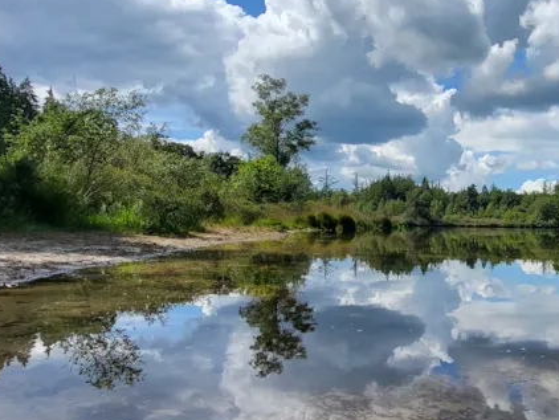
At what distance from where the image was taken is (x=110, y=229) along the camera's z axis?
91.3 feet

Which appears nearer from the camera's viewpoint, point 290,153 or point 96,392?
point 96,392

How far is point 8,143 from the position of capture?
97.1 ft

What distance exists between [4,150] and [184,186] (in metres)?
9.09

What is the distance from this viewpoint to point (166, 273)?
53.2 ft

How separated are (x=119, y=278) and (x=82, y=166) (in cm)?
1553

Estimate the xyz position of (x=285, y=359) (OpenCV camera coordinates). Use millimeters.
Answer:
(145, 1892, 6986)

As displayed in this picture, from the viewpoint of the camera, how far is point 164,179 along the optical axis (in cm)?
3144

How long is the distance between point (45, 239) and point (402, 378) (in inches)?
735

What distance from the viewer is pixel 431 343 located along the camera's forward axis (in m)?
7.61

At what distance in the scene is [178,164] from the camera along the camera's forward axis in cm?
3442

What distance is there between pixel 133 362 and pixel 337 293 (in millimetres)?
6405

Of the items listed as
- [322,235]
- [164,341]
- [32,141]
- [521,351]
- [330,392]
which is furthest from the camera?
[322,235]

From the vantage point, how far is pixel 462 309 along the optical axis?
1044 cm

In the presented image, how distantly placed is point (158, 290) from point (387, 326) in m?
5.84

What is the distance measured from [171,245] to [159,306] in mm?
15315

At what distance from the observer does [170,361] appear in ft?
23.4

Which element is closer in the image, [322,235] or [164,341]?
[164,341]

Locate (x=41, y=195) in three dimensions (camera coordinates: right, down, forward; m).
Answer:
(-8.94, -0.49, 24.89)

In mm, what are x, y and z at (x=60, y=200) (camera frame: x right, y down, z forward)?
(-8533, -293, 25614)

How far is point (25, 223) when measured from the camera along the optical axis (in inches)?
945

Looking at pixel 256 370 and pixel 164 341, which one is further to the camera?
pixel 164 341

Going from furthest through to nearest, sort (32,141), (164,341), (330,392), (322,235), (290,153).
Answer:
(290,153)
(322,235)
(32,141)
(164,341)
(330,392)
